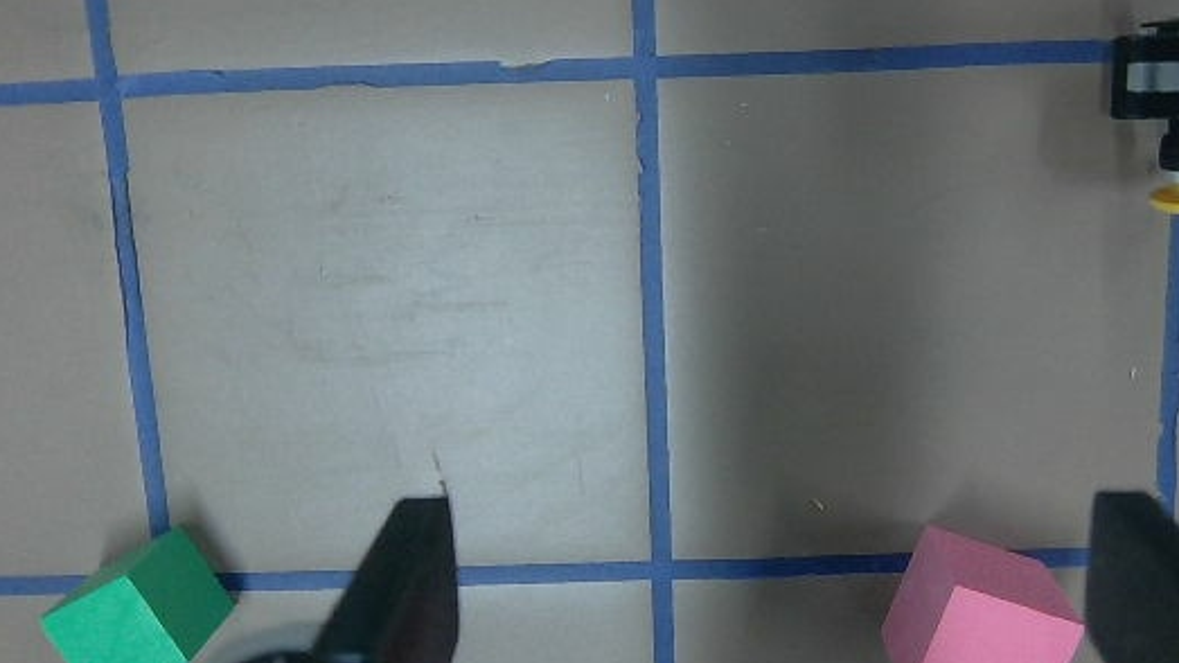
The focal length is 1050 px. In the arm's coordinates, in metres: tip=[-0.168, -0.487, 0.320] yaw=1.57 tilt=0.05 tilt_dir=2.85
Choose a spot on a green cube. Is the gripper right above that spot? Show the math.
Green cube: pixel (147, 612)
Spot straight below the gripper: (725, 239)
Offset right in the image ≈ -0.250 m
Offset up in the image ≈ -0.149 m
Image right, in the arm's axes = (cos(yaw), sin(yaw)) = (cos(1.57), sin(1.57)) = (0.001, 1.000)
Image up, in the arm's axes = (-sin(yaw), cos(yaw)) = (-1.000, 0.001)
Move = offset right × image right + offset up × image up = -0.250 × (0.001, 1.000) + (-0.149) × (-1.000, 0.001) = (0.149, -0.250) m
Goal = tip + move = (-0.168, -0.487) + (0.149, -0.250) = (-0.019, -0.737) m
Distance to move = √(0.149² + (-0.250)²) = 0.291 m
Lined up (within 0.02 m)? 0.291 ≥ 0.02, so no
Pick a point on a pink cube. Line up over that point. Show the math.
Pink cube: pixel (984, 630)
Spot straight below the gripper: (725, 239)
Offset right in the image ≈ 0.103 m
Offset up in the image ≈ -0.159 m
Image right, in the arm's axes = (cos(yaw), sin(yaw)) = (cos(1.57), sin(1.57)) = (0.001, 1.000)
Image up, in the arm's axes = (-sin(yaw), cos(yaw)) = (-1.000, 0.001)
Move = offset right × image right + offset up × image up = 0.103 × (0.001, 1.000) + (-0.159) × (-1.000, 0.001) = (0.159, 0.103) m
Goal = tip + move = (-0.168, -0.487) + (0.159, 0.103) = (-0.009, -0.384) m
Distance to move = √(0.159² + 0.103²) = 0.189 m
Lined up already (within 0.02 m)? 0.189 ≥ 0.02, so no
